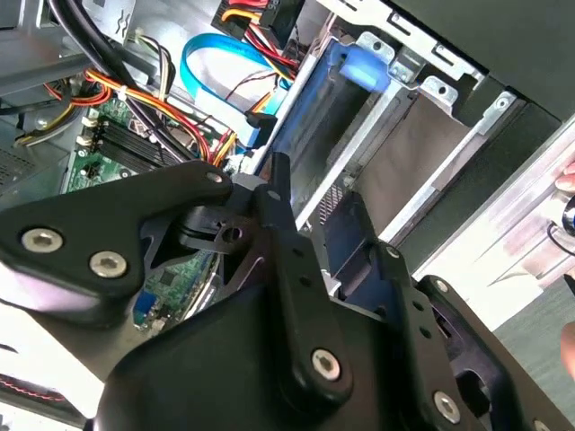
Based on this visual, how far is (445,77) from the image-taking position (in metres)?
0.15

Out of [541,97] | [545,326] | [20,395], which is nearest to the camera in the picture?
[541,97]

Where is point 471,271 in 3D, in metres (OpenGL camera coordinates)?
(0.209, -0.066, -0.401)

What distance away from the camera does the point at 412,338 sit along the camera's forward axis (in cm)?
8.2

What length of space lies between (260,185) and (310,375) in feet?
0.23

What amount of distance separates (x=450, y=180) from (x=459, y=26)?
0.07m

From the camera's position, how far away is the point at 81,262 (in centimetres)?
6.4

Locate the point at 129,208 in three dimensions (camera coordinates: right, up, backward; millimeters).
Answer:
(-36, 1, -81)

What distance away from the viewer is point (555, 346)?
1.61 metres

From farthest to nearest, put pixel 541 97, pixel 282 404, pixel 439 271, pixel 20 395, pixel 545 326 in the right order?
1. pixel 545 326
2. pixel 439 271
3. pixel 20 395
4. pixel 541 97
5. pixel 282 404

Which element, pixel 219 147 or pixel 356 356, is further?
pixel 219 147

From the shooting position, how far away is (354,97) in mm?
168

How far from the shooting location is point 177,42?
30.0 cm

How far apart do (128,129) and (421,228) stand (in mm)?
272

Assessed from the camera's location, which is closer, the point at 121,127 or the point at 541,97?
the point at 541,97

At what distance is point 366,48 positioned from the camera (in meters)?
0.15

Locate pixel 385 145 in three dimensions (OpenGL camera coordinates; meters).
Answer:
(0.089, 0.060, -0.318)

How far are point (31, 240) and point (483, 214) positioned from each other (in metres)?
0.39

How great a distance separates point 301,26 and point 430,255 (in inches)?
7.98

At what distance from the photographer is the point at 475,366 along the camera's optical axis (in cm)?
9.8

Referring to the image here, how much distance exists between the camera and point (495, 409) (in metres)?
0.09

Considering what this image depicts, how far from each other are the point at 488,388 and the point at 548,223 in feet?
1.13

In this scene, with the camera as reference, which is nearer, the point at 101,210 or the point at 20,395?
the point at 101,210
